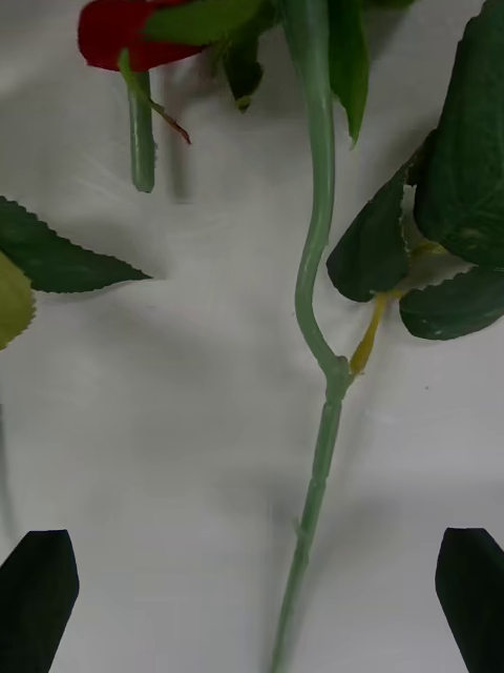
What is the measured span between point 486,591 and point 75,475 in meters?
0.145

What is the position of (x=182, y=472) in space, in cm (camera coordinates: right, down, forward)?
(-2.4, 5.1, 15.5)

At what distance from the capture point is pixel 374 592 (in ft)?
0.511

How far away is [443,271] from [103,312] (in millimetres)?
106

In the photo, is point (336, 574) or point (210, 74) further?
point (336, 574)

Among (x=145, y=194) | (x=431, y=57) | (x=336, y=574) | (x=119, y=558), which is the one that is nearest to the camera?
(x=431, y=57)

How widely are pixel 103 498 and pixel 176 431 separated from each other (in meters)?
0.050

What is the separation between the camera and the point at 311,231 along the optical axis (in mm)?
116

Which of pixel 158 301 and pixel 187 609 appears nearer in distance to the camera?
pixel 158 301

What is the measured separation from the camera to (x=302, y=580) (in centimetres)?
16.1

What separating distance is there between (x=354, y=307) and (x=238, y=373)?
0.043m

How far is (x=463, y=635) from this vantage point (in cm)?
8.4

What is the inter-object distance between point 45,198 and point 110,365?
0.191 feet

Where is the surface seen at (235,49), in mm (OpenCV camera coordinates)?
(-3, -70, 99)

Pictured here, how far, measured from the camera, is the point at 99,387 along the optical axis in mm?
149

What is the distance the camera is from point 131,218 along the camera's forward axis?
12.6cm

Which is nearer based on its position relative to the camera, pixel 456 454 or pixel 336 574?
pixel 456 454

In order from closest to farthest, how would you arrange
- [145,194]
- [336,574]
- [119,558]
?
[145,194] < [336,574] < [119,558]

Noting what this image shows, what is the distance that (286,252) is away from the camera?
0.120 meters

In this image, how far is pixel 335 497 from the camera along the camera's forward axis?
145 mm

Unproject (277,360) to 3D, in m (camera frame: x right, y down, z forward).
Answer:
(0.010, 0.007, 0.132)

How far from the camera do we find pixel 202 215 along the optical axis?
4.77 inches
